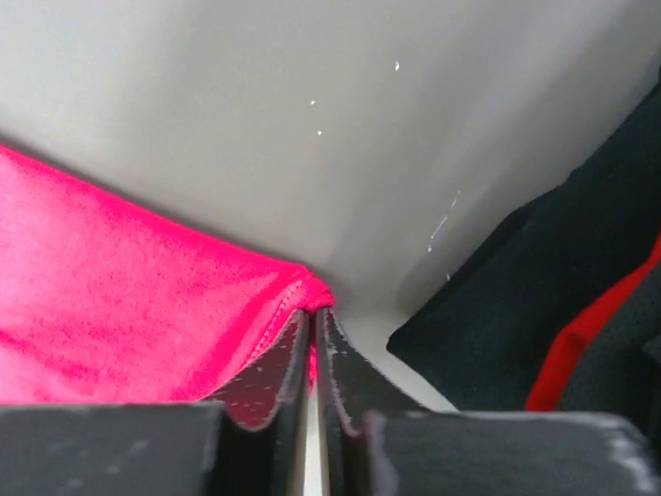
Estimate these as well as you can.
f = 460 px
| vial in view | no |
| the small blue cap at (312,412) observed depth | not in this picture |
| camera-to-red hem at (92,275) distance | 14 centimetres |
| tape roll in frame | no |
